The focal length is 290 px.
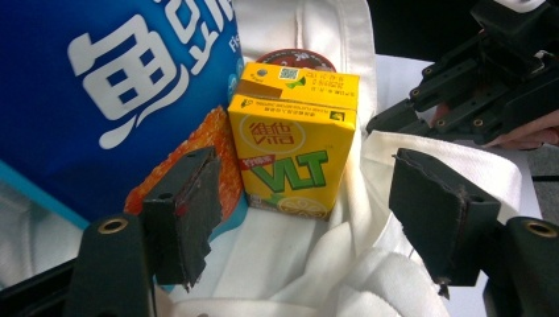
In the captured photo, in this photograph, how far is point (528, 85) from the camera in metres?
0.175

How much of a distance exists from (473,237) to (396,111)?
6.75 inches

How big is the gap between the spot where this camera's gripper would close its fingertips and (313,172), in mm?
55

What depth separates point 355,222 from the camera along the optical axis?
17.8 cm

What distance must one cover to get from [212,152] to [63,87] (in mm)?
47

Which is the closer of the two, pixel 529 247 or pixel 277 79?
pixel 529 247

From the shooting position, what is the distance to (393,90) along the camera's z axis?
0.993ft

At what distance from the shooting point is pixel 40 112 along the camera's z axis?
8.0 centimetres

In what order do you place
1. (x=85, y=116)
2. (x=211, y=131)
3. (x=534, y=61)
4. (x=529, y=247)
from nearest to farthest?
1. (x=529, y=247)
2. (x=85, y=116)
3. (x=211, y=131)
4. (x=534, y=61)

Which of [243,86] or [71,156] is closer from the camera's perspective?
[71,156]

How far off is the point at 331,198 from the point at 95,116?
0.138m

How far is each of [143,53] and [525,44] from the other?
8.02 inches

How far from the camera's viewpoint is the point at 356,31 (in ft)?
0.799

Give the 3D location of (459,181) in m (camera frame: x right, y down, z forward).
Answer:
(0.049, 0.006, 0.077)

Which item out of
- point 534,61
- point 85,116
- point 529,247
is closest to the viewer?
point 529,247

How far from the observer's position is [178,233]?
0.233ft

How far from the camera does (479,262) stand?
7.1 cm

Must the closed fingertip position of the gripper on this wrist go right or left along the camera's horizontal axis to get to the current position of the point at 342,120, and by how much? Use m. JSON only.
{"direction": "right", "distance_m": 0.020}

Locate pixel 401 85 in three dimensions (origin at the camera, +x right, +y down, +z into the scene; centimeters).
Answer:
(13.1, -7.9, 30.6)

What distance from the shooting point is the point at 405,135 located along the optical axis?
7.43 inches

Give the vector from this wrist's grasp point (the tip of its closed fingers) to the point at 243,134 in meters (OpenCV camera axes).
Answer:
(-0.029, -0.020, 0.039)

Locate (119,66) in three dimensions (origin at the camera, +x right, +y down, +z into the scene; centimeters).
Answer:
(-5.2, -3.0, 9.3)

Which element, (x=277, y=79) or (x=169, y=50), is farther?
(x=277, y=79)

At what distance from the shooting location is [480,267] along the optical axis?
0.070 m

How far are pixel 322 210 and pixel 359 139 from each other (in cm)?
6.1

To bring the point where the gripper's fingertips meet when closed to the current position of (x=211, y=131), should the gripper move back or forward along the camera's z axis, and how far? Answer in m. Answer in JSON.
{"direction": "forward", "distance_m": 0.033}

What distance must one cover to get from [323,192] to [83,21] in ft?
0.474
